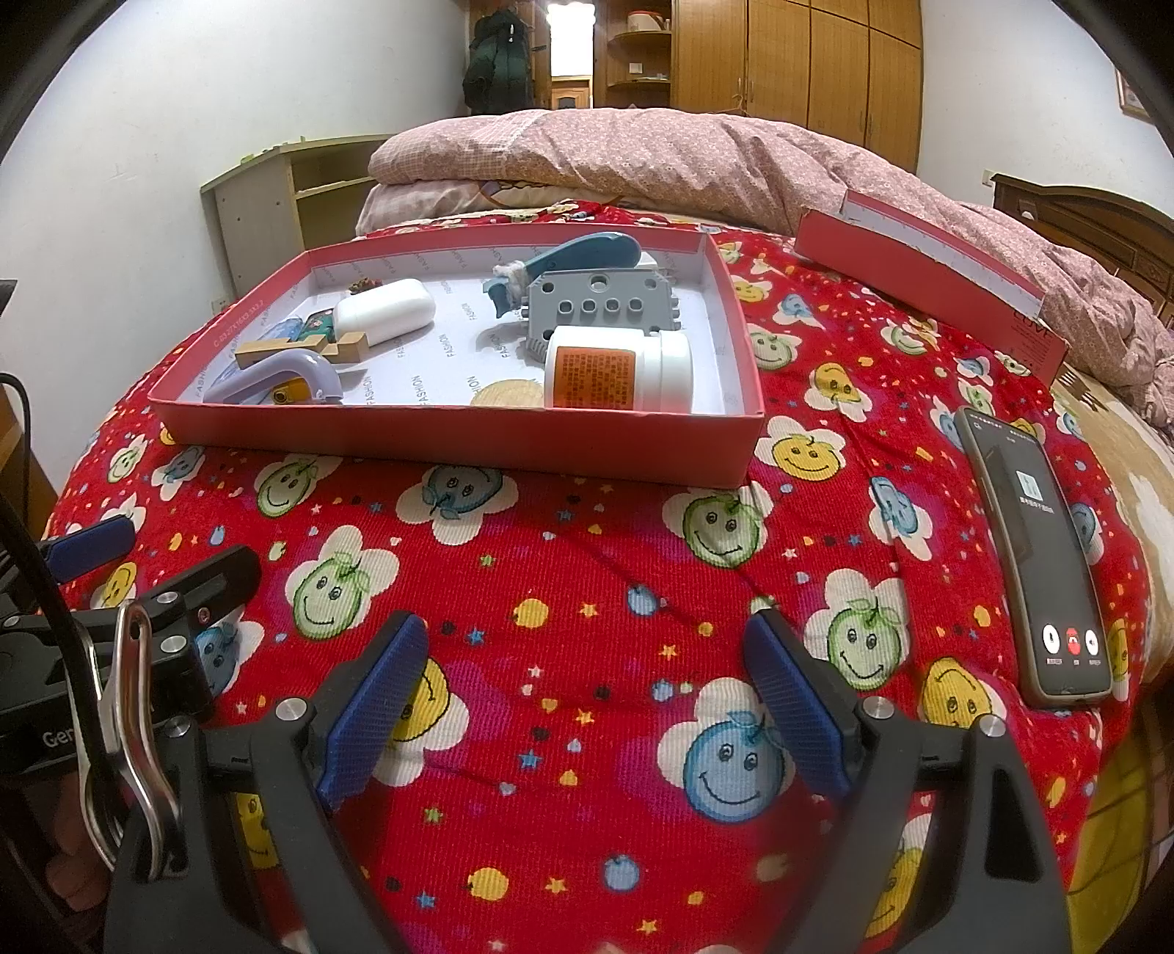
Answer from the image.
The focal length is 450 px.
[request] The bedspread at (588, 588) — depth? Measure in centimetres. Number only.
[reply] 12
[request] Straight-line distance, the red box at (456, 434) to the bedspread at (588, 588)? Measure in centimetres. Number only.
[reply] 6
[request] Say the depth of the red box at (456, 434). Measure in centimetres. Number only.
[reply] 14
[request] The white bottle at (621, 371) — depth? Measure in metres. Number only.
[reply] 0.13
